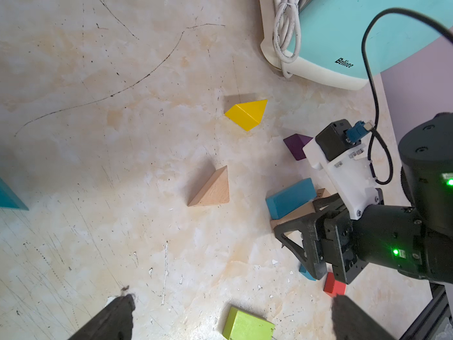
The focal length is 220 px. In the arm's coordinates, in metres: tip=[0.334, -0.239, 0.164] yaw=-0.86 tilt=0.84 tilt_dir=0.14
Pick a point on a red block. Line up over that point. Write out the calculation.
Red block: at (330, 288)
Where the gripper would land: (153, 267)
Offset right in the picture ≈ 0.271 m
Offset up in the picture ≈ -0.047 m
Picture right, in the arm's axes = (cos(yaw), sin(yaw)) = (cos(-0.86), sin(-0.86)) = (0.652, -0.758)
Picture up, in the arm's axes = (-sin(yaw), cos(yaw)) = (0.758, 0.652)
Move = offset right × picture right + offset up × picture up = 0.271 × (0.652, -0.758) + (-0.047) × (0.758, 0.652) = (0.141, -0.236) m
New position = tip + move = (0.334, -0.239) + (0.141, -0.236) = (0.475, -0.475) m
Length of the move = √(0.141² + (-0.236)²) = 0.275 m
Lined up before the move (within 0.02 m)? 0.275 ≥ 0.02, so no
